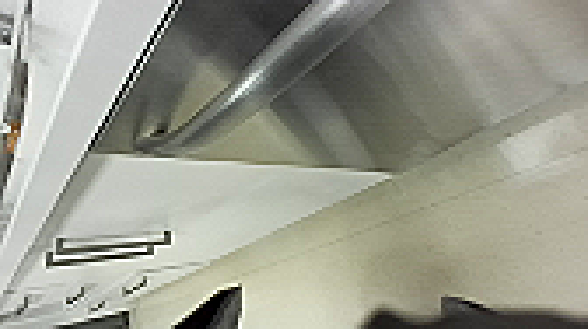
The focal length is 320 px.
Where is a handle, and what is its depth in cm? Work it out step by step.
Location: (264, 78)
Endpoints: (252, 63), (276, 93)
Apparent size = √((276 − 252)² + (93 − 63)²) = 38 px
Real size ≈ 2.4 cm
Depth = focal length × real size ÷ apparent size = 320 × 2.4 ÷ 38 = 20.2 cm
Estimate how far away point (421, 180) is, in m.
0.90
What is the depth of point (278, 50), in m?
0.19
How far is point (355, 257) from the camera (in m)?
1.03
